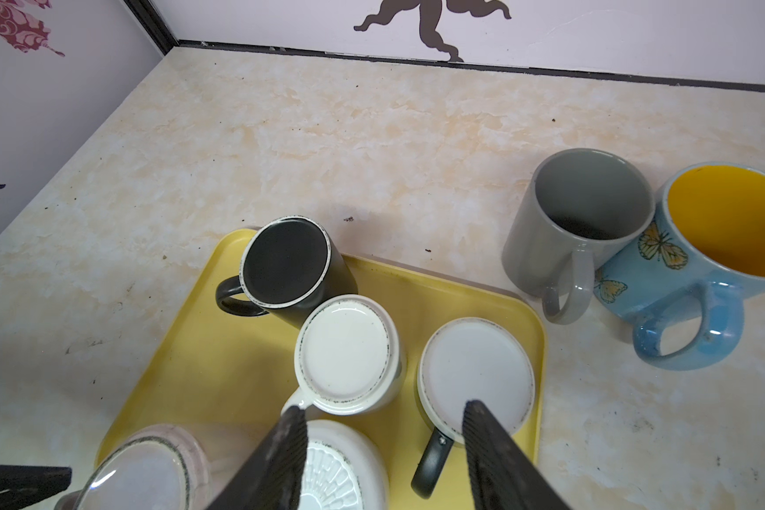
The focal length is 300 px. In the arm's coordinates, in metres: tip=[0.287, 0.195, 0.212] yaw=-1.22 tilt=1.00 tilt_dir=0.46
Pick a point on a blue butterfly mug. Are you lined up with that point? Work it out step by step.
Blue butterfly mug: at (727, 242)
Going straight down, the gripper lands at: (415, 427)
Offset right in the picture ≈ 0.259 m
Offset up in the picture ≈ 0.117 m
Picture right, in the arm's axes = (cos(yaw), sin(yaw)) = (cos(-1.22), sin(-1.22)) = (0.344, -0.939)
Picture up, in the arm's axes = (-sin(yaw), cos(yaw)) = (0.939, 0.344)
Move = offset right × picture right + offset up × picture up = 0.259 × (0.344, -0.939) + 0.117 × (0.939, 0.344) = (0.199, -0.203) m
Goal = tip + move = (0.287, 0.195) + (0.199, -0.203) = (0.486, -0.008) m
Length of the move = √(0.199² + (-0.203)²) = 0.284 m
Lined up (within 0.02 m)? 0.284 ≥ 0.02, so no
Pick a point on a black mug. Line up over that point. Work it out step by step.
Black mug: at (294, 271)
Going straight down, the gripper lands at: (415, 427)
Offset right in the picture ≈ -0.086 m
Offset up in the picture ≈ 0.103 m
Picture right, in the arm's axes = (cos(yaw), sin(yaw)) = (cos(-1.22), sin(-1.22)) = (0.344, -0.939)
Picture up, in the arm's axes = (-sin(yaw), cos(yaw)) = (0.939, 0.344)
Move = offset right × picture right + offset up × picture up = -0.086 × (0.344, -0.939) + 0.103 × (0.939, 0.344) = (0.067, 0.116) m
Goal = tip + move = (0.287, 0.195) + (0.067, 0.116) = (0.354, 0.311) m
Length of the move = √(0.067² + 0.116²) = 0.134 m
Lined up already (within 0.02 m)? 0.134 ≥ 0.02, so no
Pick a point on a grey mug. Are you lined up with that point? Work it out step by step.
Grey mug: at (587, 209)
Going straight down, the gripper lands at: (415, 427)
Offset right in the picture ≈ 0.169 m
Offset up in the picture ≈ 0.161 m
Picture right, in the arm's axes = (cos(yaw), sin(yaw)) = (cos(-1.22), sin(-1.22)) = (0.344, -0.939)
Picture up, in the arm's axes = (-sin(yaw), cos(yaw)) = (0.939, 0.344)
Move = offset right × picture right + offset up × picture up = 0.169 × (0.344, -0.939) + 0.161 × (0.939, 0.344) = (0.209, -0.103) m
Goal = tip + move = (0.287, 0.195) + (0.209, -0.103) = (0.496, 0.092) m
Length of the move = √(0.209² + (-0.103)²) = 0.233 m
Lined up (within 0.02 m)? 0.233 ≥ 0.02, so no
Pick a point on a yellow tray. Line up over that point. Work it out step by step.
Yellow tray: at (218, 375)
Going straight down, the gripper lands at: (415, 427)
Offset right in the picture ≈ -0.203 m
Offset up in the picture ≈ 0.045 m
Picture right, in the arm's axes = (cos(yaw), sin(yaw)) = (cos(-1.22), sin(-1.22)) = (0.344, -0.939)
Picture up, in the arm's axes = (-sin(yaw), cos(yaw)) = (0.939, 0.344)
Move = offset right × picture right + offset up × picture up = -0.203 × (0.344, -0.939) + 0.045 × (0.939, 0.344) = (-0.028, 0.206) m
Goal = tip + move = (0.287, 0.195) + (-0.028, 0.206) = (0.259, 0.401) m
Length of the move = √((-0.028)² + 0.206²) = 0.208 m
Lined up already (within 0.02 m)? 0.208 ≥ 0.02, so no
